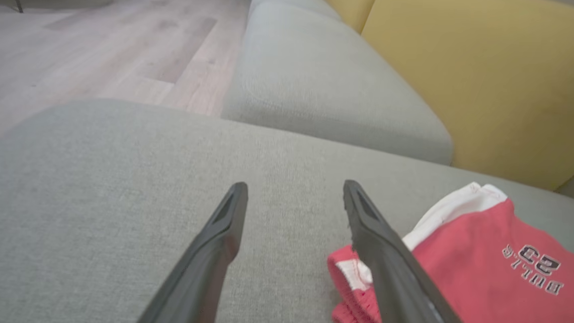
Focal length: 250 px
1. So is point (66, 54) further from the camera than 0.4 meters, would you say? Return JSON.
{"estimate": true}
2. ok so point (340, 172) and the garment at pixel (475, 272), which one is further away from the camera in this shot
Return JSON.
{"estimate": "point (340, 172)"}
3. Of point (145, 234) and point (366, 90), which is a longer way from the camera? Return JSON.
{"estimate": "point (366, 90)"}
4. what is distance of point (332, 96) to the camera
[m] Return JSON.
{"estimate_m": 0.540}
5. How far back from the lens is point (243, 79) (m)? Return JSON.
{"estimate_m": 0.550}
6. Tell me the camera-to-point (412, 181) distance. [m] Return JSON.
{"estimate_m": 0.330}
